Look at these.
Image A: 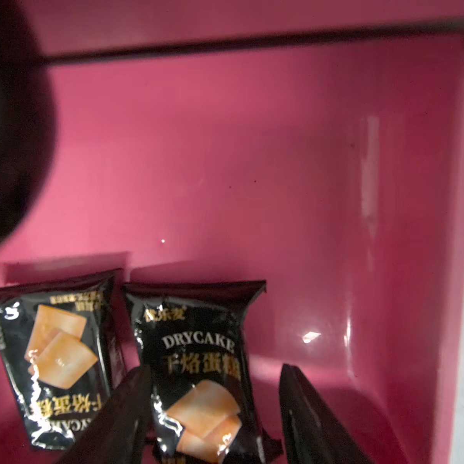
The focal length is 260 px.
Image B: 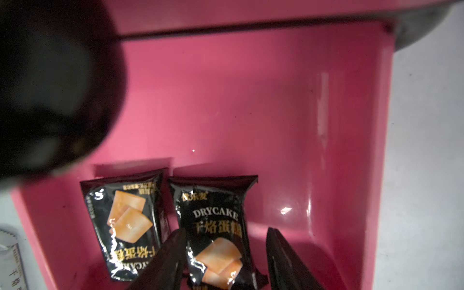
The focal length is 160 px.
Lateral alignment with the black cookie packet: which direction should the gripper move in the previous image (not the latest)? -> Left.
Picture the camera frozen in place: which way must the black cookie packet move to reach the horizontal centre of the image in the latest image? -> Right.
